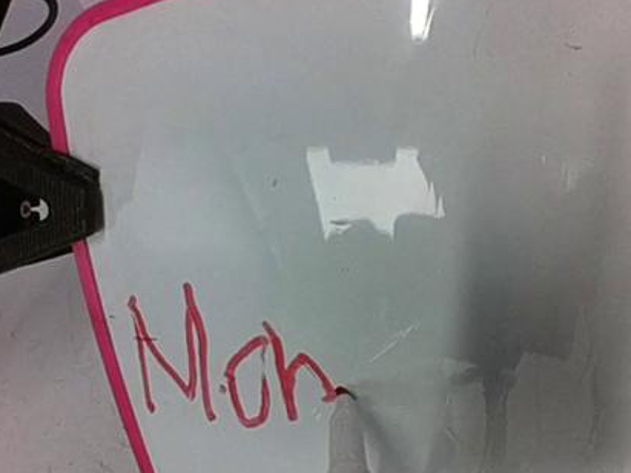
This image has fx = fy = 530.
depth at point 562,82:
10.4 cm
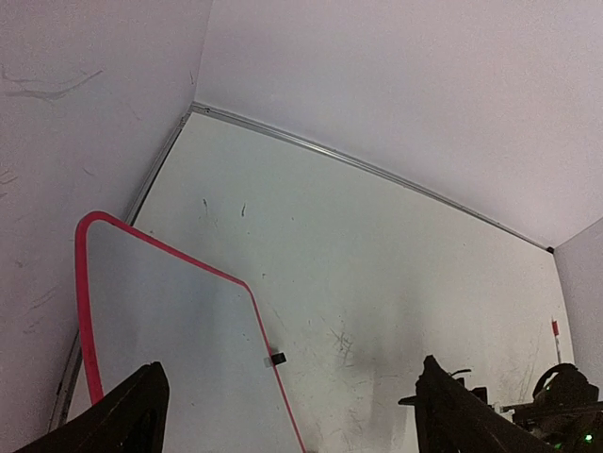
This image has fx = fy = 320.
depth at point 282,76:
55.6 cm
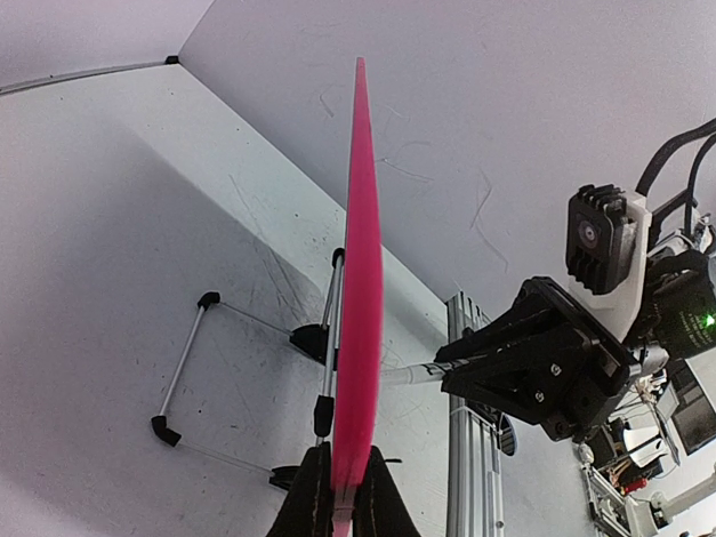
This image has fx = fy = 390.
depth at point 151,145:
42.4 cm
